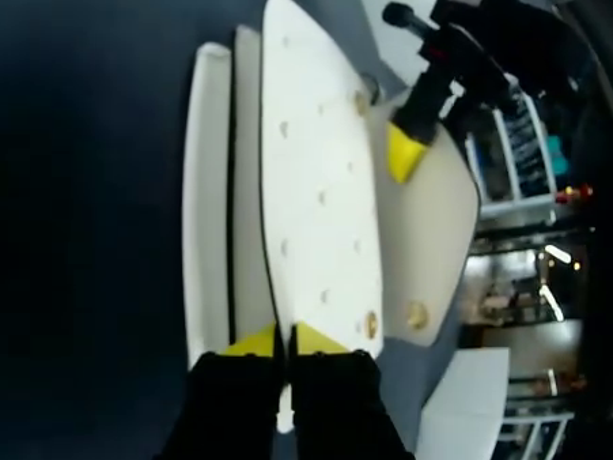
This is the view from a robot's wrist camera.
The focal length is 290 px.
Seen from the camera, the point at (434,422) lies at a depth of 14.6 inches.
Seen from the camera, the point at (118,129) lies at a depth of 4.2 inches.
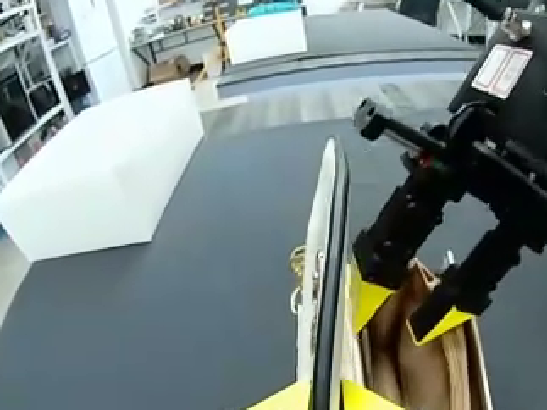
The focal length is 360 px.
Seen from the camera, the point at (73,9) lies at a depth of 136.7 inches.
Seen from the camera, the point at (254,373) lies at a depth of 12.6 inches.
